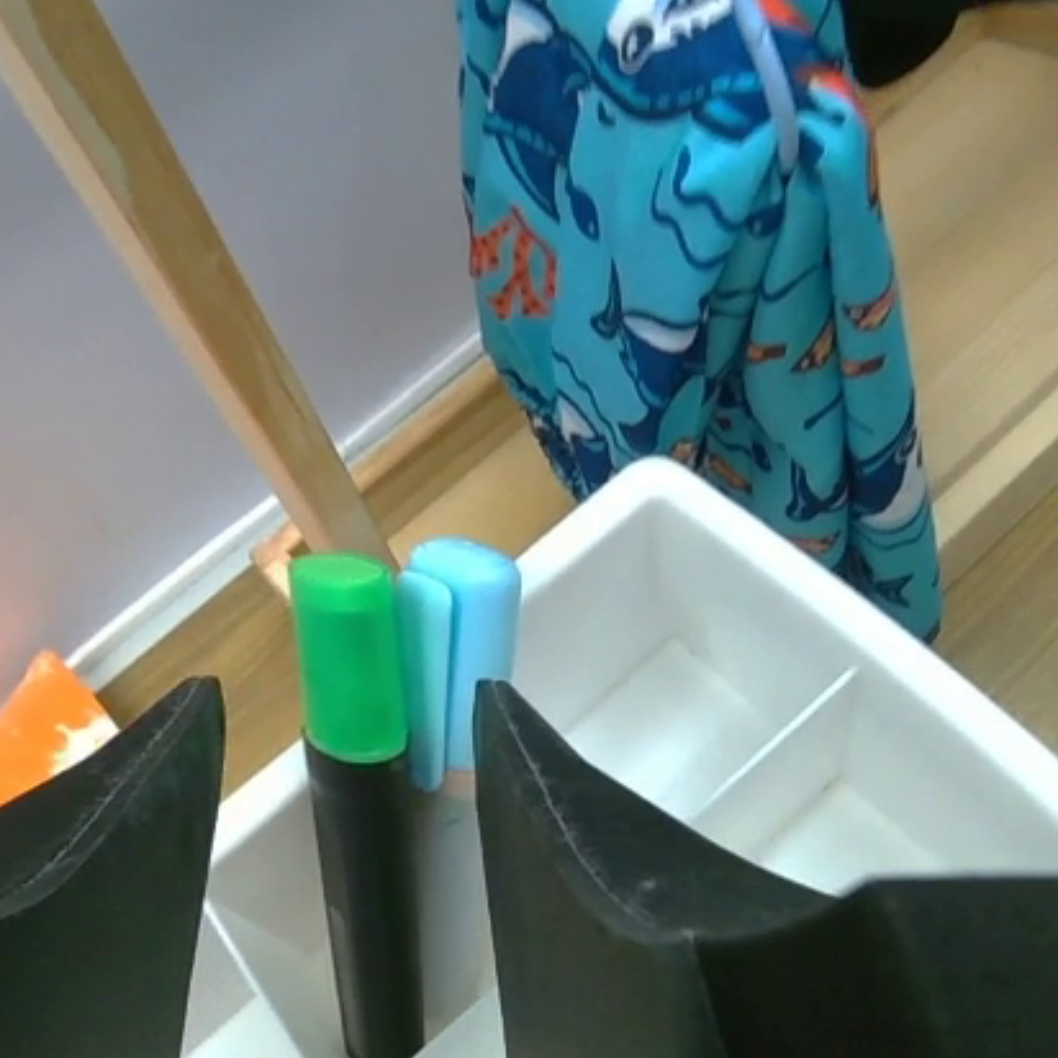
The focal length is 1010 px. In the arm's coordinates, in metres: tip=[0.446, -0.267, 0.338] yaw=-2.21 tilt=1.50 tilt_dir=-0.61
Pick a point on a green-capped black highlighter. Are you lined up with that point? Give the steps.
Green-capped black highlighter: pixel (363, 823)
Where the gripper would land if lowered straight down: (419, 806)
Gap right in the image ≈ -0.010 m
Gap up in the image ≈ -0.004 m
Image right, in the arm's axes = (cos(yaw), sin(yaw)) = (cos(-2.21), sin(-2.21)) = (-0.597, -0.803)
Image up, in the arm's axes = (-sin(yaw), cos(yaw)) = (0.803, -0.597)
Move = gap right × image right + gap up × image up = -0.010 × (-0.597, -0.803) + (-0.004) × (0.803, -0.597) = (0.003, 0.010) m
Target = tip + move = (0.446, -0.267) + (0.003, 0.010) = (0.449, -0.257) m
Distance to move = √(0.003² + 0.010²) = 0.010 m
Lined up (within 0.02 m)? 0.010 < 0.02, so yes
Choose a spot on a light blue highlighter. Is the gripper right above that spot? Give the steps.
Light blue highlighter: pixel (466, 630)
Where the gripper would land if lowered straight down: (419, 806)
Gap right in the image ≈ 0.014 m
Gap up in the image ≈ 0.025 m
Image right, in the arm's axes = (cos(yaw), sin(yaw)) = (cos(-2.21), sin(-2.21)) = (-0.597, -0.803)
Image up, in the arm's axes = (-sin(yaw), cos(yaw)) = (0.803, -0.597)
Move = gap right × image right + gap up × image up = 0.014 × (-0.597, -0.803) + 0.025 × (0.803, -0.597) = (0.012, -0.026) m
Target = tip + move = (0.446, -0.267) + (0.012, -0.026) = (0.458, -0.293) m
Distance to move = √(0.012² + (-0.026)²) = 0.029 m
Lined up (within 0.02 m)? 0.029 ≥ 0.02, so no
